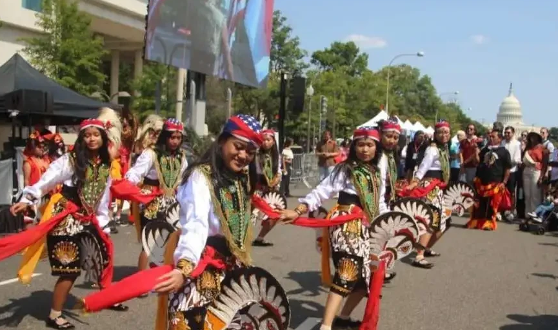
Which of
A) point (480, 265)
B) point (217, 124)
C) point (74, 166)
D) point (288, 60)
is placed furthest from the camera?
point (288, 60)

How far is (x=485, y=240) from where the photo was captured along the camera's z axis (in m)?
11.5

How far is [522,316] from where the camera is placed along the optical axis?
21.1 feet

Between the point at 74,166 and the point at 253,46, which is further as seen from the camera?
the point at 253,46

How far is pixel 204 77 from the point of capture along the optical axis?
21.6 meters

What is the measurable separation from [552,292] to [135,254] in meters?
5.65

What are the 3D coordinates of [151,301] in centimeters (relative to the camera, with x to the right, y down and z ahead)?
(-131, 140, 653)

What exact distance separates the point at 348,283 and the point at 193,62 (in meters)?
14.9

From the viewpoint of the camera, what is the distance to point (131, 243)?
33.4ft

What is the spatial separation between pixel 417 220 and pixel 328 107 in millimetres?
38773

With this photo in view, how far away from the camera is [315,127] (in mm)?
41815

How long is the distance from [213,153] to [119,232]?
823 cm

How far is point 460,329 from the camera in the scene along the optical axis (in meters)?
5.87

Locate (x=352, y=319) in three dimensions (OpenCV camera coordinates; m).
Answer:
(0.70, 1.47, 6.01)

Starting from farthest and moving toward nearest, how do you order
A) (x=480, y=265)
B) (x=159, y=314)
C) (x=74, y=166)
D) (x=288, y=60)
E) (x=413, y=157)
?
(x=288, y=60)
(x=413, y=157)
(x=480, y=265)
(x=74, y=166)
(x=159, y=314)

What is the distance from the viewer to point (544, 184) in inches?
554

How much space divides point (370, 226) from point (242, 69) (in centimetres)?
1783

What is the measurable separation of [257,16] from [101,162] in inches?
733

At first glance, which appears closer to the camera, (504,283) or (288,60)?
(504,283)

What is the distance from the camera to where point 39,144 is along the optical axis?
35.1 feet

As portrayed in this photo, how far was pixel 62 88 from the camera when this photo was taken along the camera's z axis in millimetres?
14312

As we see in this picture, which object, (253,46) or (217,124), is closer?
(253,46)

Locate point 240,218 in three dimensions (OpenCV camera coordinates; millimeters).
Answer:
(-218, 305, 3620)
